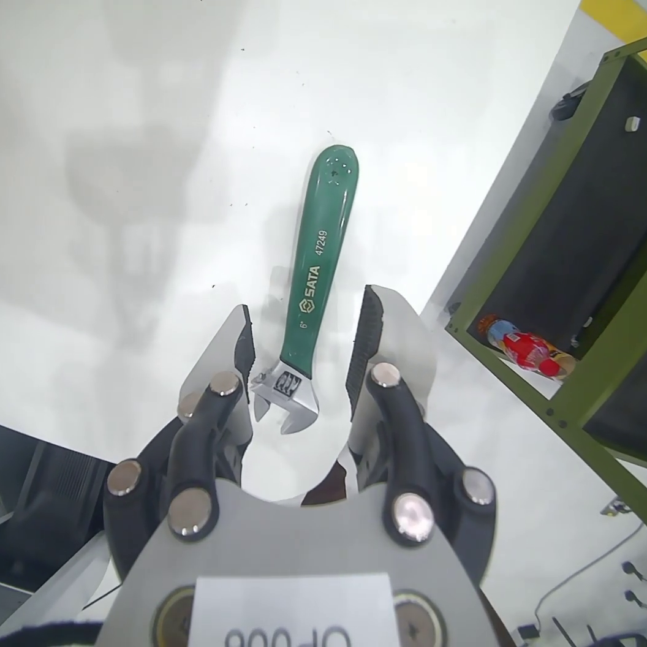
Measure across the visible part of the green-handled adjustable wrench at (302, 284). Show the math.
True size ≈ 13.3 cm
Edges: (282, 408), (326, 148)
Apparent size = √((326 - 282)² + (408 - 148)²) = 264 px
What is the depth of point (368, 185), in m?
0.136
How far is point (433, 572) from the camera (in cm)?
5.4
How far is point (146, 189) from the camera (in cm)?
13.7
